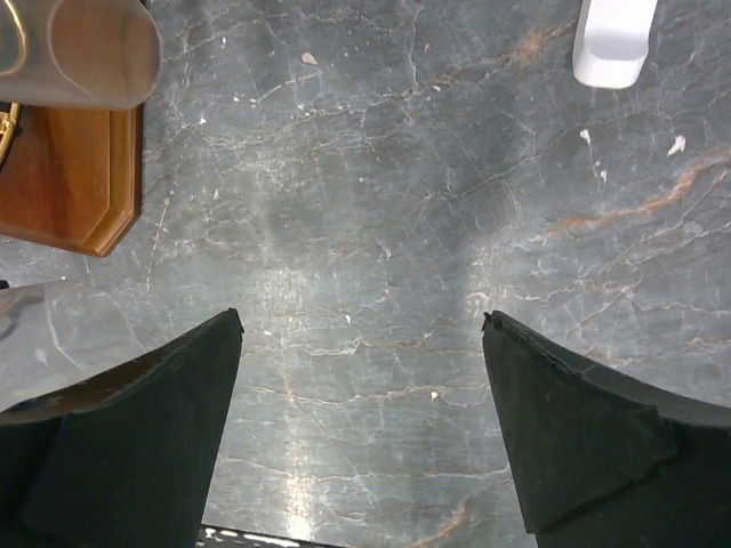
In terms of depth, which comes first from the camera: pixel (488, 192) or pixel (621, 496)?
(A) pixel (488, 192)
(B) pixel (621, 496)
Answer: (B) pixel (621, 496)
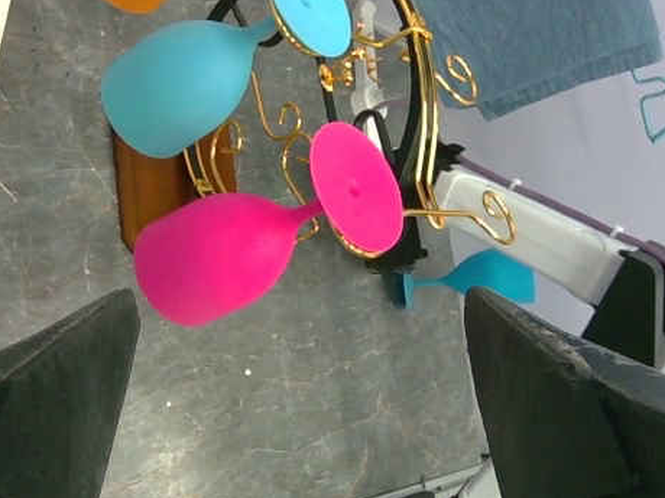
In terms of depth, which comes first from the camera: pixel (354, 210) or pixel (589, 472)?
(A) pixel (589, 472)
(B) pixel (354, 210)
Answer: (A) pixel (589, 472)
